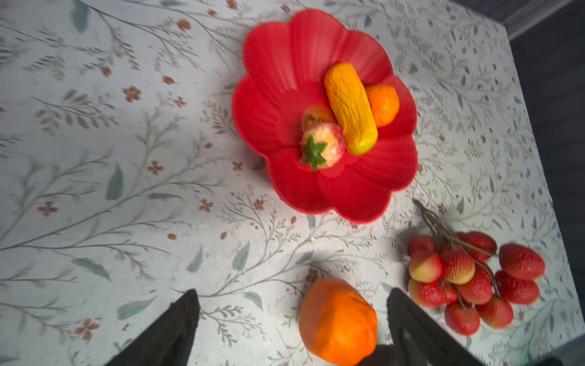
Which sideways direction, as seen in the image, moves the gripper away from the round orange seen at column 338, row 321?
=> Left
Given the location of the round orange seen at column 338, row 321, what camera-frame translation (left/right, up/down, forward/back) would bring the fruit bowl seen at column 291, row 52 to it? A rough figure will do.
=> Right: 4 cm, down: 27 cm, back: 8 cm
